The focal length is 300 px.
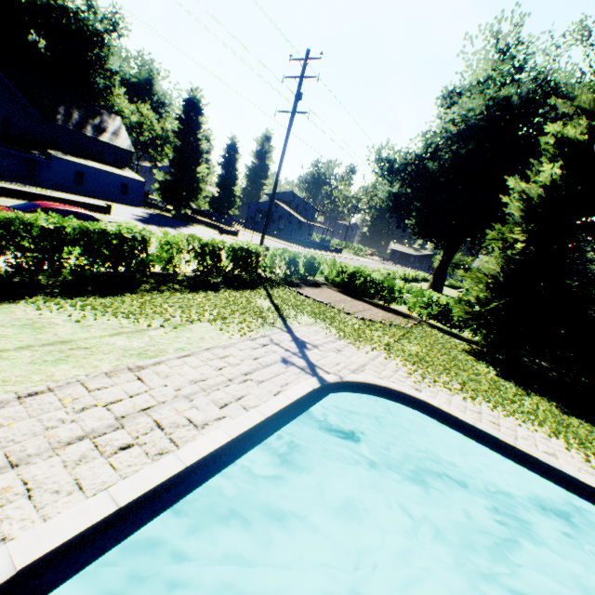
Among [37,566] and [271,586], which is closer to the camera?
[37,566]

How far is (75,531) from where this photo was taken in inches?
113

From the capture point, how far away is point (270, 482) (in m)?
6.68

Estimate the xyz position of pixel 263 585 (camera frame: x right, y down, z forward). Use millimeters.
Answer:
(-623, 5286, 5465)

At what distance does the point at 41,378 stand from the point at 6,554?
9.30 feet

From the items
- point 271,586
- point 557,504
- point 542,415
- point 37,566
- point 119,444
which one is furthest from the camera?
point 542,415

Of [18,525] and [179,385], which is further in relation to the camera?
[179,385]

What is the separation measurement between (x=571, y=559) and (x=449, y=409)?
139 inches

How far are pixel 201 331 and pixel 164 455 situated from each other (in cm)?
429

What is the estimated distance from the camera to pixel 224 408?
5.25 meters

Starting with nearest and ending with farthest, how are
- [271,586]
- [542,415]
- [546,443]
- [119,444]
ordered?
[119,444] < [271,586] < [546,443] < [542,415]

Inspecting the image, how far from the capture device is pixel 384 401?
797 cm

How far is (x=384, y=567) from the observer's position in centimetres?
626

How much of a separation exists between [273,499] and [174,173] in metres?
40.9

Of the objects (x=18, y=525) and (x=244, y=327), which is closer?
(x=18, y=525)

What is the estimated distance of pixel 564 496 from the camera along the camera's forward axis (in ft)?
20.6

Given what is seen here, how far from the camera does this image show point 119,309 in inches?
306

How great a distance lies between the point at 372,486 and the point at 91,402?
24.5 ft

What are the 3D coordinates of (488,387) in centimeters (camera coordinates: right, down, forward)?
(626, 294, 974)

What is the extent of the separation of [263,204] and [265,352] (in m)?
54.7

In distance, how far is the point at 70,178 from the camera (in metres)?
33.3

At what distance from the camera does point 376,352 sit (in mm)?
10164

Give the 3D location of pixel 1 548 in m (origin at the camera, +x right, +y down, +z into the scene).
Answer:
(-2.59, 2.19, 2.60)
